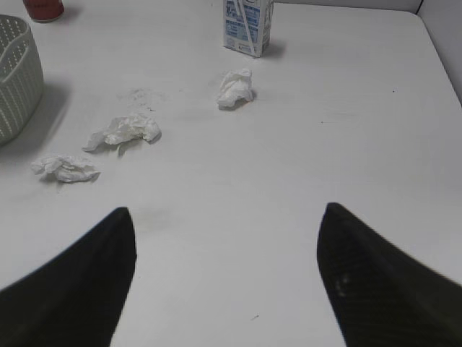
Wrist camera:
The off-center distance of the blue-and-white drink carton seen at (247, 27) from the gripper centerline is 3.3 centimetres to the right.
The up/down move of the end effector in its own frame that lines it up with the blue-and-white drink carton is 3.8 centimetres up.
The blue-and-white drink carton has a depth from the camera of 47.7 centimetres.
